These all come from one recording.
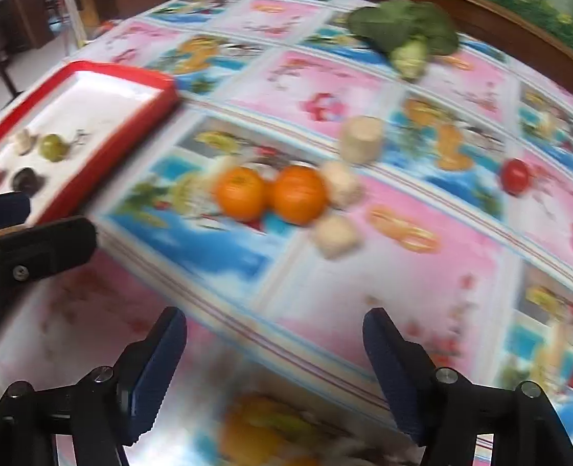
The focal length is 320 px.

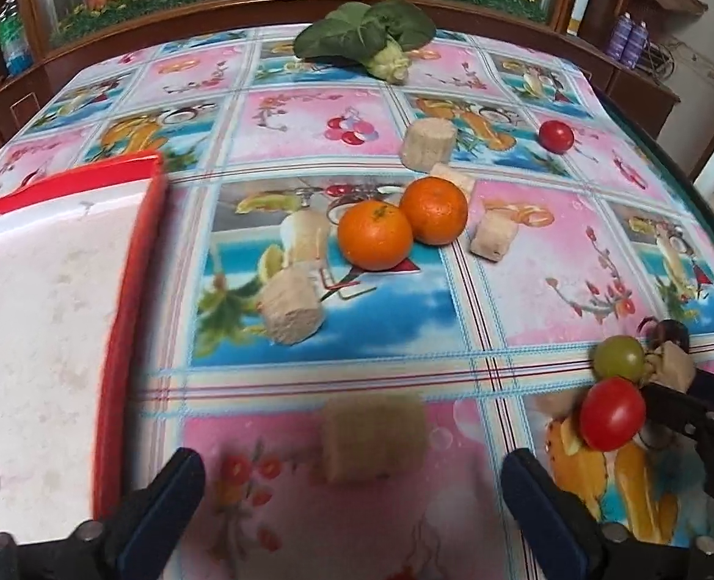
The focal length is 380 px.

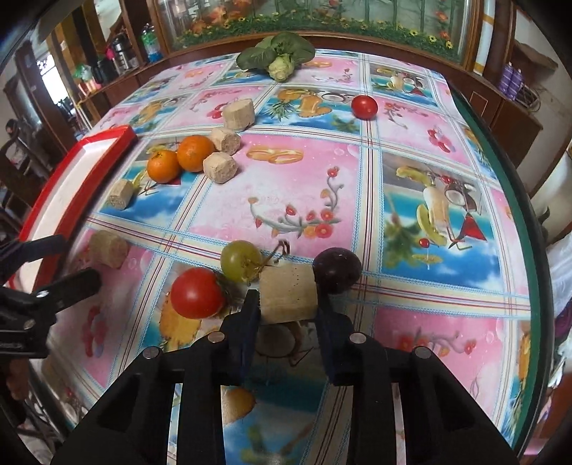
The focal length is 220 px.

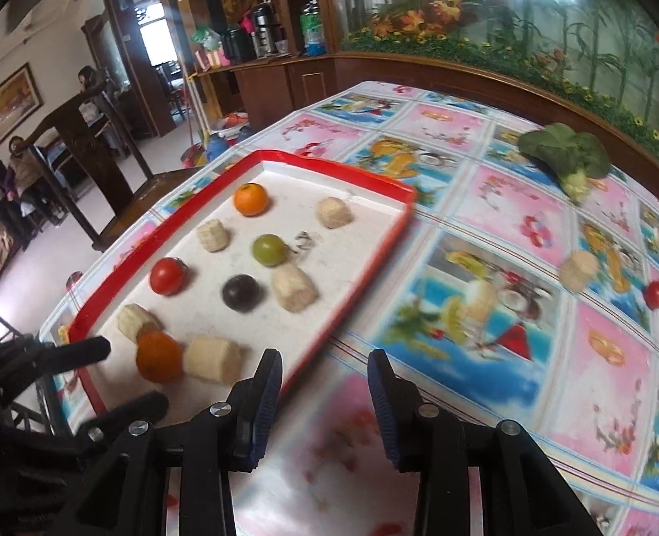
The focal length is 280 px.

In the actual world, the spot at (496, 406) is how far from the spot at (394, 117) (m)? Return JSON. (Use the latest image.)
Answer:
{"value_m": 0.418}
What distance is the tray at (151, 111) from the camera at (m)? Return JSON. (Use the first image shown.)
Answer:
{"value_m": 0.225}
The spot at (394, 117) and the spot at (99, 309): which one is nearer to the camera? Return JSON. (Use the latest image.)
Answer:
{"value": "spot at (99, 309)"}
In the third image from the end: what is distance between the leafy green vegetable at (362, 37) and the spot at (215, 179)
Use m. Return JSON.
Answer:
{"value_m": 0.217}
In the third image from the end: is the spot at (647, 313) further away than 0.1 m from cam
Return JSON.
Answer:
{"value": true}
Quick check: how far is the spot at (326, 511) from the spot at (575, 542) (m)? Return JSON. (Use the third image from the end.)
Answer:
{"value_m": 0.087}
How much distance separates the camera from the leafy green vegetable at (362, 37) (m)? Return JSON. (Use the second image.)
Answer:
{"value_m": 0.306}
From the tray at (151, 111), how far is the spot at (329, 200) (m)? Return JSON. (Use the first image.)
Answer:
{"value_m": 0.162}
